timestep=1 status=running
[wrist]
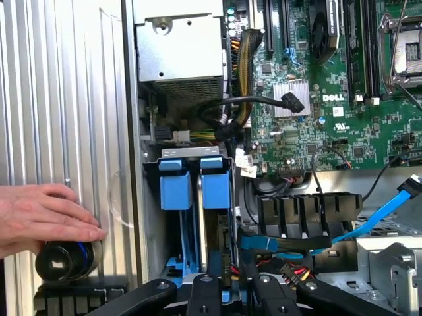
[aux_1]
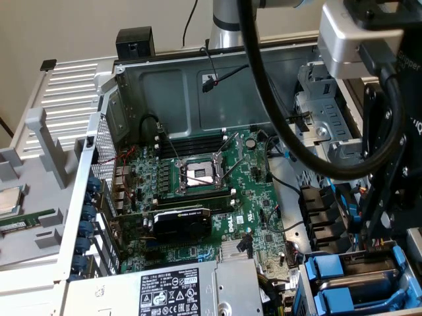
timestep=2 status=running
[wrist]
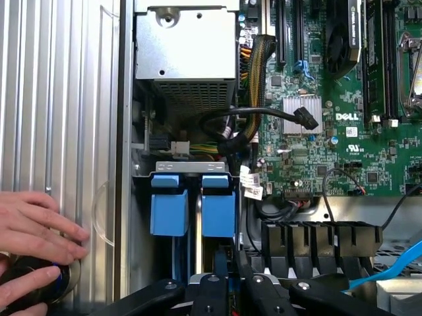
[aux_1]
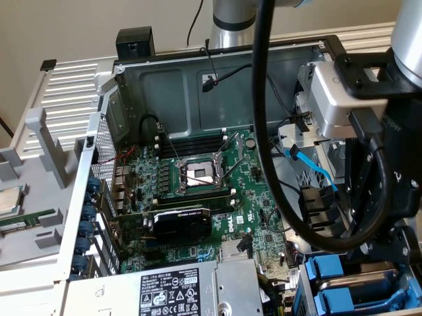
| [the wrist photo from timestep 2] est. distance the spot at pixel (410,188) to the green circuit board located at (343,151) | 9 centimeters |
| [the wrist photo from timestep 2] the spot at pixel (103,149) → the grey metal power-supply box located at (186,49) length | 22 centimeters |
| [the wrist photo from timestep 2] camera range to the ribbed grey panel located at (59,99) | 34 centimeters |
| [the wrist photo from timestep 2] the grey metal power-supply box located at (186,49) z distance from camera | 16 centimeters |
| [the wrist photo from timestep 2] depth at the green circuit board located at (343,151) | 30 centimeters |
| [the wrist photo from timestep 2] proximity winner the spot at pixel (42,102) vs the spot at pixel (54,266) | The spot at pixel (54,266) |
